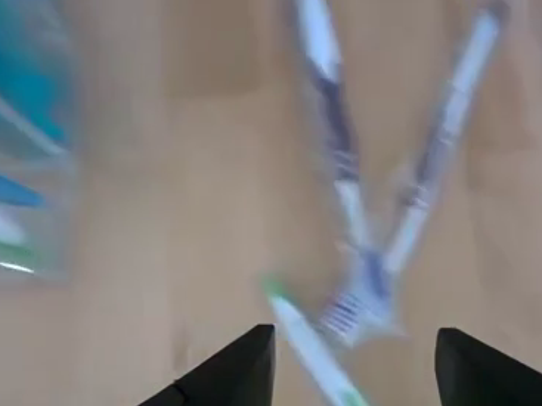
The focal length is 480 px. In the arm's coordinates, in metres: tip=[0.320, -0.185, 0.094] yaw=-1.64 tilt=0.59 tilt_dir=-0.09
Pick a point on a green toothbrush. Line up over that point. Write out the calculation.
Green toothbrush: at (341, 394)
Where the gripper would land: (330, 362)
Error right in the picture: about 0.005 m
Error up in the picture: about -0.014 m
Picture right, in the arm's axes = (cos(yaw), sin(yaw)) = (cos(-1.64), sin(-1.64)) = (-0.069, -0.998)
Picture up, in the arm's axes = (-sin(yaw), cos(yaw)) = (0.998, -0.069)
Move = error right * picture right + error up * picture up = 0.005 * (-0.069, -0.998) + (-0.014) * (0.998, -0.069) = (-0.014, -0.004) m
Goal = tip + move = (0.320, -0.185) + (-0.014, -0.004) = (0.306, -0.189) m
Distance to move = sqrt((-0.014)^2 + (-0.004)^2) = 0.015 m
Lined up before moving (within 0.02 m)? 0.015 < 0.02, so yes
